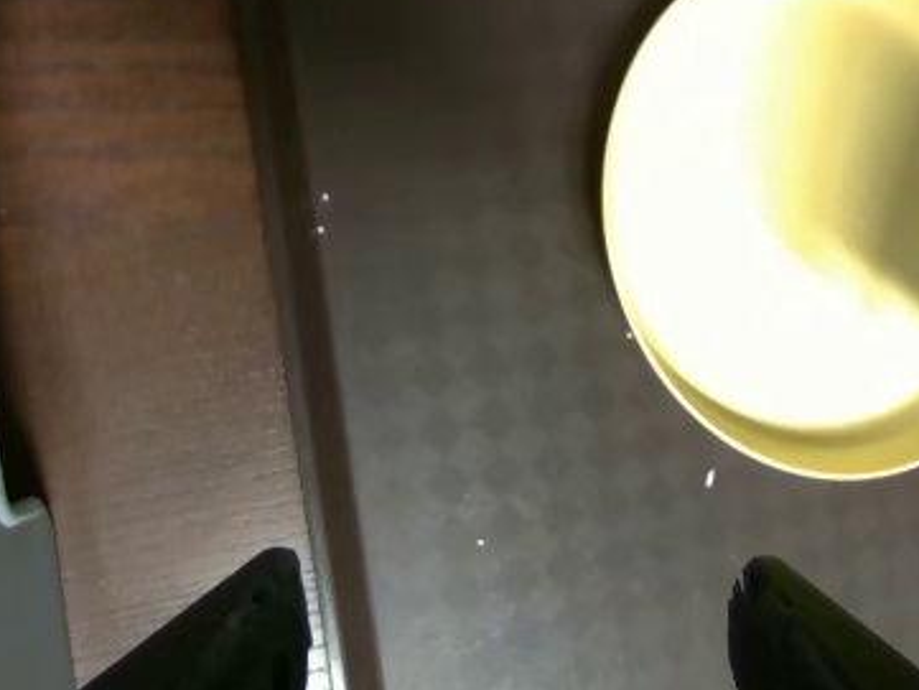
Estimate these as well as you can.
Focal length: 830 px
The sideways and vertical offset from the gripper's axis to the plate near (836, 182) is 113 millimetres right and 20 millimetres down.
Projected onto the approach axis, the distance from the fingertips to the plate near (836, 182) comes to 216 millimetres.
